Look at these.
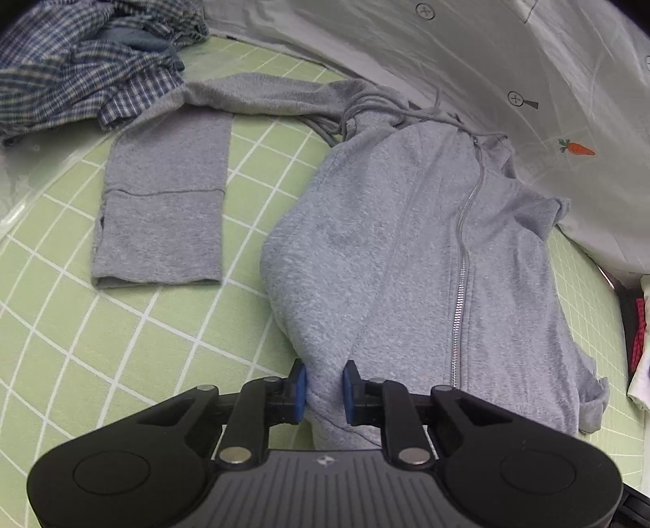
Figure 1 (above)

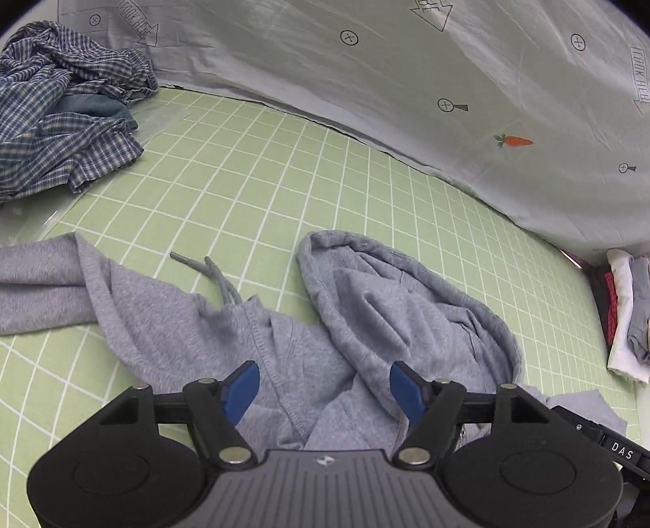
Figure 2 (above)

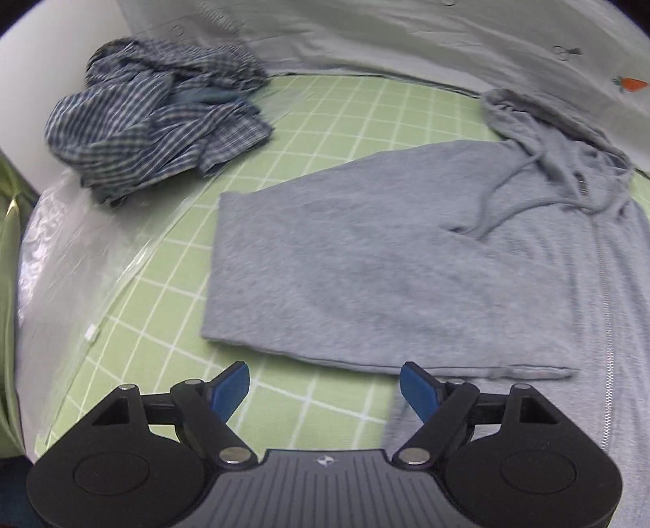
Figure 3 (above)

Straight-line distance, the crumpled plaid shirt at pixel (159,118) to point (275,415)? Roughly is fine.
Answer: Roughly 32 cm.
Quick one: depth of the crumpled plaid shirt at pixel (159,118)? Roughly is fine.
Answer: Roughly 25 cm.
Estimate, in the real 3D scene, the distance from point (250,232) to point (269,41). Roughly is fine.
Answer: Roughly 45 cm.
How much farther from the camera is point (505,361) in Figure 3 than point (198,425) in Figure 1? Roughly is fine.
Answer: 11 cm.
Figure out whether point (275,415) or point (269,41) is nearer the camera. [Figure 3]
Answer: Point (275,415).
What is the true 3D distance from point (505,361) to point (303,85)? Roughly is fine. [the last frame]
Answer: Roughly 47 cm.
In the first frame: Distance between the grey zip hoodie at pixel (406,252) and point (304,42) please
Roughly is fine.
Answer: Roughly 39 cm.
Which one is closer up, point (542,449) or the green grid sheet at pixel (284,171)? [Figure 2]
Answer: Point (542,449).
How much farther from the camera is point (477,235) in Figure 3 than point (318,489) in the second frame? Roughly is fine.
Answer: 16 cm.
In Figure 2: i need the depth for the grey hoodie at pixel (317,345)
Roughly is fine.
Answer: Roughly 24 cm.
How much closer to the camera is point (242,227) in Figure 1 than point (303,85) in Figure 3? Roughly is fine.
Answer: 18 cm.
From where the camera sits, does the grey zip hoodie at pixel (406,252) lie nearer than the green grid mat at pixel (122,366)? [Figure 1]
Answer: No.
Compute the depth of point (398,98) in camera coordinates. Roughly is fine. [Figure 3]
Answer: Roughly 36 cm.
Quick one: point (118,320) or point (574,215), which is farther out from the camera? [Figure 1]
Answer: Point (574,215).
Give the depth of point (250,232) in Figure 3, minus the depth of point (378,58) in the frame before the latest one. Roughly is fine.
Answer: -12 cm.
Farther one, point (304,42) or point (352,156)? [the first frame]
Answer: Point (304,42).
